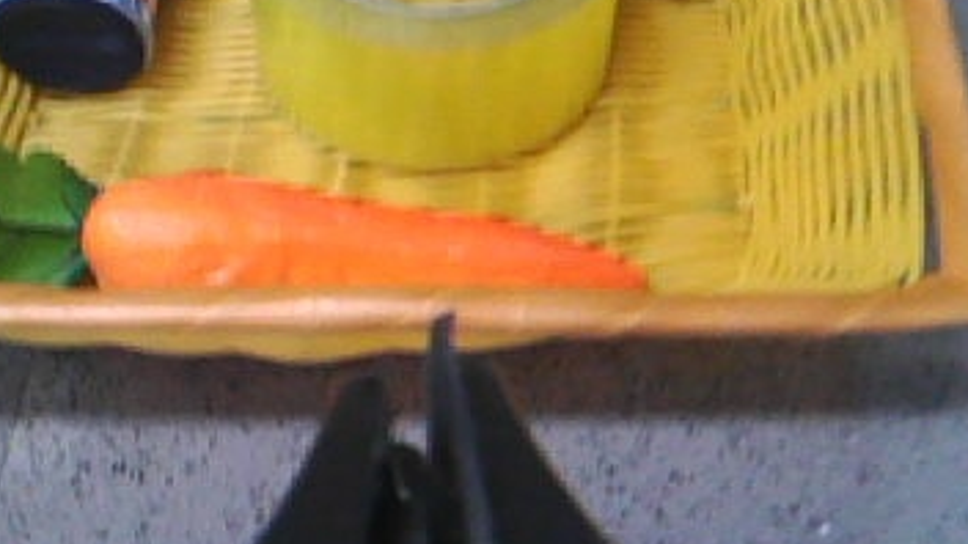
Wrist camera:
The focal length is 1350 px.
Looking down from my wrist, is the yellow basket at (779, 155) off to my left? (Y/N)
N
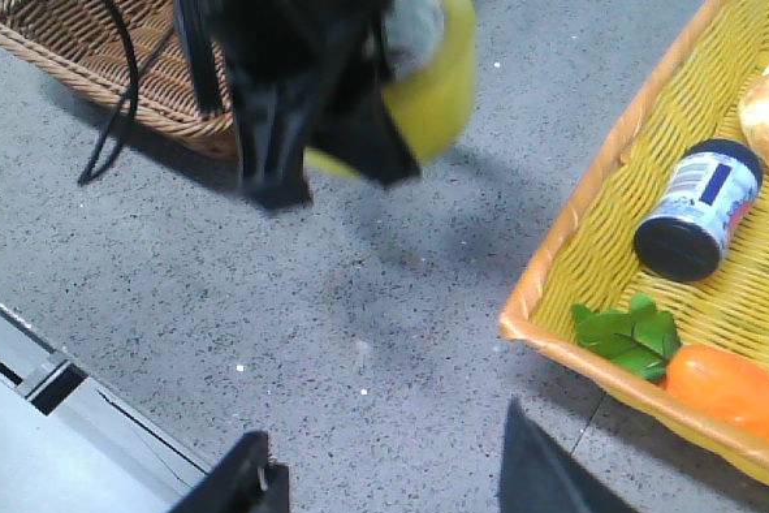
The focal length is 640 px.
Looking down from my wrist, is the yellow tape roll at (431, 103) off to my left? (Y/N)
N
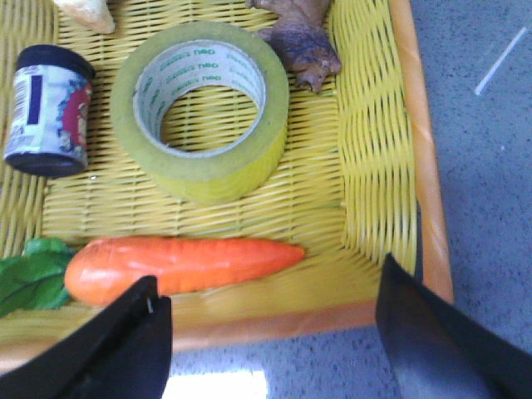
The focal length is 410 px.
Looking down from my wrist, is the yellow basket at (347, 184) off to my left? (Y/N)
N
